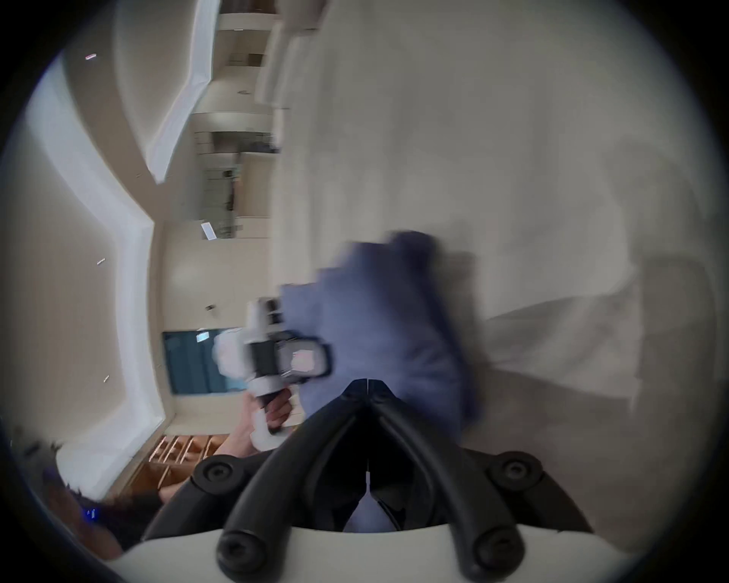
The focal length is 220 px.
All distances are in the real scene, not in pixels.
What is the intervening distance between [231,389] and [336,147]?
383.3cm

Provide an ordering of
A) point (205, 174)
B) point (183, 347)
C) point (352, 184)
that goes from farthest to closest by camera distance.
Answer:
point (205, 174) → point (183, 347) → point (352, 184)

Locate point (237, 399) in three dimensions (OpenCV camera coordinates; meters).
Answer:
(-2.016, 1.720, 2.796)

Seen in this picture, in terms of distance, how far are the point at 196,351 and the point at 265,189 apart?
324.6cm

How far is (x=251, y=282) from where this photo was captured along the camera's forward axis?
3.27 meters

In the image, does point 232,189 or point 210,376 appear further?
point 232,189

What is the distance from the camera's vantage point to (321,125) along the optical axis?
24.3cm

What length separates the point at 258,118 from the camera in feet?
11.15

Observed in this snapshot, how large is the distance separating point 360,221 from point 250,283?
360.3 cm

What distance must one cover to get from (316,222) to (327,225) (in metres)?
0.05

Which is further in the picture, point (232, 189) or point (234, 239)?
point (232, 189)

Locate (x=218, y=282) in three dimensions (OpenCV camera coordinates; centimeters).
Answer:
(-236.2, -14.3, 299.8)

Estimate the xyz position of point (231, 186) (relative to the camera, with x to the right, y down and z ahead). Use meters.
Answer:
(-4.158, -3.288, 5.410)

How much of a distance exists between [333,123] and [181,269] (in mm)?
3874

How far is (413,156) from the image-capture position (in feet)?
0.38

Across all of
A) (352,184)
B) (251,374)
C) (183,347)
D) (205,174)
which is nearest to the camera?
(352,184)

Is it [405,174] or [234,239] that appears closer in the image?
[405,174]

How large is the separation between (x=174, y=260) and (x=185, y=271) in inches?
11.65

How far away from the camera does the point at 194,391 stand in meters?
2.57

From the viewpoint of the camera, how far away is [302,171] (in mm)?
353

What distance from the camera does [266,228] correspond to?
137.32 inches

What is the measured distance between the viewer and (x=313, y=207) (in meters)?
0.30

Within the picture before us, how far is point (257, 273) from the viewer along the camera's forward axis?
333.8 cm
